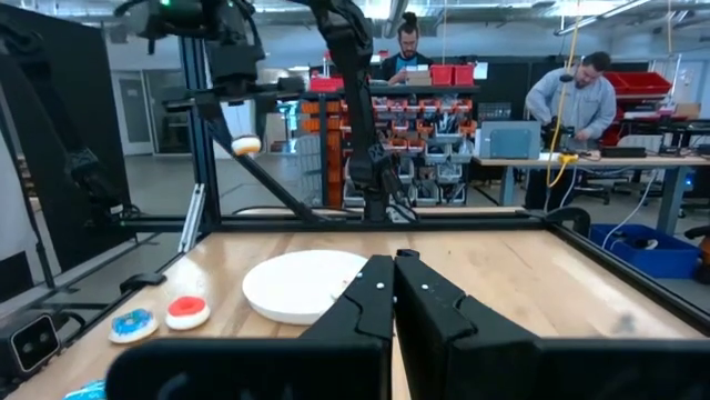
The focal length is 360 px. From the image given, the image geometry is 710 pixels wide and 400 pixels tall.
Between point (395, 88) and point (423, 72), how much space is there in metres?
0.19

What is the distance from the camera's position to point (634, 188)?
3.52 m

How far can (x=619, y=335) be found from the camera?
1.335ft

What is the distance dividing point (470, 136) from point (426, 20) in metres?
2.94

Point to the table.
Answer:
(488, 291)

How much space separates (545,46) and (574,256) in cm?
468.6

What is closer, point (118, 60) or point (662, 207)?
point (662, 207)

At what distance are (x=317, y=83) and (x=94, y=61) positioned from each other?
1.55 meters

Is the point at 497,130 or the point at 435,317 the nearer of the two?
the point at 435,317

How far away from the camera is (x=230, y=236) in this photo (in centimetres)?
75.0

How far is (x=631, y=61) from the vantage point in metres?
4.15

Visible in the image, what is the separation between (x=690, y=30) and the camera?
4.12 metres

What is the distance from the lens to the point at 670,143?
106.35 inches

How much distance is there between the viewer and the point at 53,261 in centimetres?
218.9

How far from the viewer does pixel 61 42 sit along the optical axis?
2.18 meters

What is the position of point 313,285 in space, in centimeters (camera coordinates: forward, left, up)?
(51.2, 6.3, -12.0)

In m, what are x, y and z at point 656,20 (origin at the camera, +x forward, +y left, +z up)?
(4.230, -3.570, 2.155)

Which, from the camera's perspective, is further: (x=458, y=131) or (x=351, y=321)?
(x=458, y=131)
